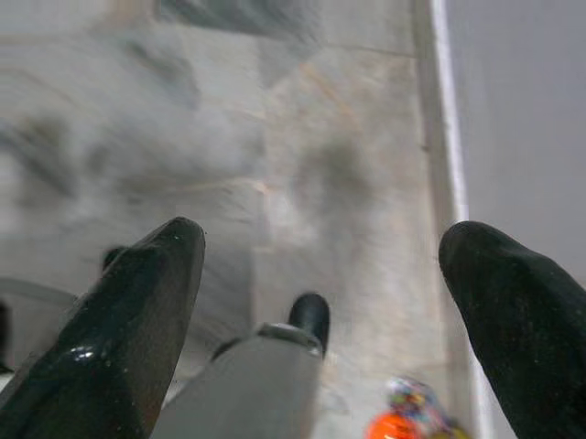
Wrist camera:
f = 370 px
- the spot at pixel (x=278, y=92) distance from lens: 26 inches
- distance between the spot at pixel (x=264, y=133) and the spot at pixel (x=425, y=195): 12 inches
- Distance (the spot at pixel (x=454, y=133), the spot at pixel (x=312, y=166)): 9 inches
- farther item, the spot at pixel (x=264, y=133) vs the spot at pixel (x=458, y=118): the spot at pixel (x=264, y=133)
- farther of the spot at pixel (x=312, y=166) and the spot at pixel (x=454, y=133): the spot at pixel (x=312, y=166)
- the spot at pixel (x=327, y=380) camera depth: 24 inches
